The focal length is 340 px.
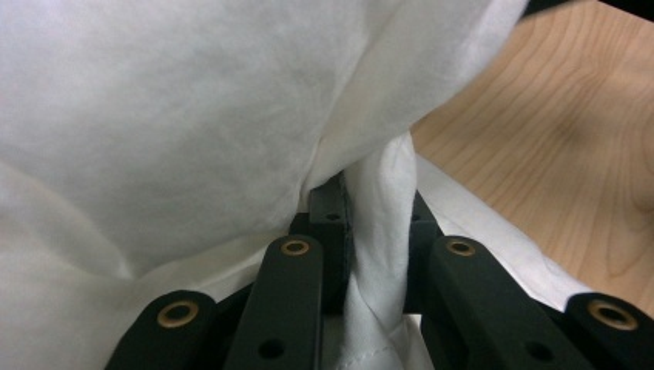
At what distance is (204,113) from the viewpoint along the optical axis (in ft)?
0.308

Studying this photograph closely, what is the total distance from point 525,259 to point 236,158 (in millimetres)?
114

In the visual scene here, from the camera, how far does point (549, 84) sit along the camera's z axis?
23.1cm

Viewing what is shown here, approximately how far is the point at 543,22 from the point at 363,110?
10.57 inches

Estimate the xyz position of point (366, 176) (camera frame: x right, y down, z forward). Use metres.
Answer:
(0.010, -0.002, 0.089)

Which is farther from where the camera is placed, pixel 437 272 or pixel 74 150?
pixel 74 150

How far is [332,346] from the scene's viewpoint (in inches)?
3.16

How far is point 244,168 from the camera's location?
4.08 inches

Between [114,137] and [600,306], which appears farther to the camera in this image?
[114,137]

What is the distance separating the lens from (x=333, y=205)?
3.34 inches

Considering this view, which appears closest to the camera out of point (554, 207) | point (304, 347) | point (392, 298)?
point (304, 347)

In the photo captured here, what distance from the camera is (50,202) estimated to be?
103 mm

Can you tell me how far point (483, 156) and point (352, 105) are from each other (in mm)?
134

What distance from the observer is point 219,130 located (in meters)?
0.097

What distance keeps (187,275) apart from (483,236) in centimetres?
11.6

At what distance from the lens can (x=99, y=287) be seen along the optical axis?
0.119 m

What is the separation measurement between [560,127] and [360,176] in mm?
185

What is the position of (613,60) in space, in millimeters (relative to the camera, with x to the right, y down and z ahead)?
(209, -91, 243)

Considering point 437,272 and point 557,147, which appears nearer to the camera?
point 437,272

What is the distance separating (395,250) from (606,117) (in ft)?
0.720

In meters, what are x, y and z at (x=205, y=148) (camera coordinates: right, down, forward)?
(-0.036, -0.011, 0.099)

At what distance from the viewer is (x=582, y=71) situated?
237mm

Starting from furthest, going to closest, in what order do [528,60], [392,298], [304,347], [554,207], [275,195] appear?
[528,60] → [554,207] → [275,195] → [392,298] → [304,347]
